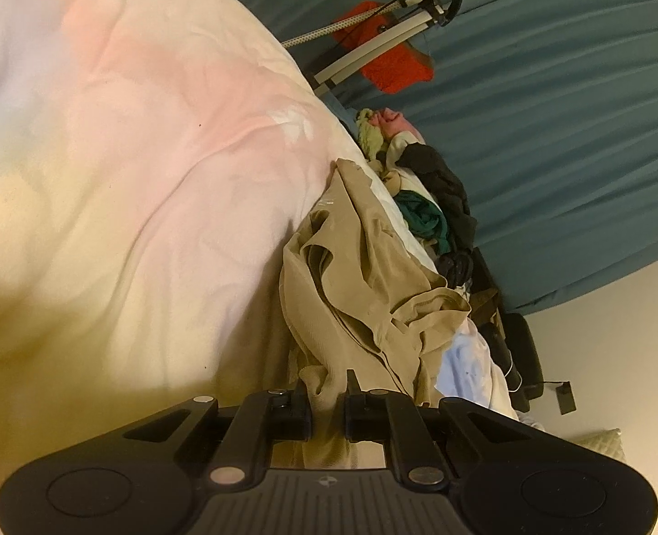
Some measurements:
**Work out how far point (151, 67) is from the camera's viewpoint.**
roughly 20.7 centimetres

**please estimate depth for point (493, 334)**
roughly 117.2 centimetres

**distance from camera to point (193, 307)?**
roughly 17.3 centimetres

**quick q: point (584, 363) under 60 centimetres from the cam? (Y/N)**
N

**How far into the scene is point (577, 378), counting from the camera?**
roughly 137.4 centimetres

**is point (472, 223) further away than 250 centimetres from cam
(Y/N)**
N

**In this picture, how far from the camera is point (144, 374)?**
roughly 13.4 centimetres

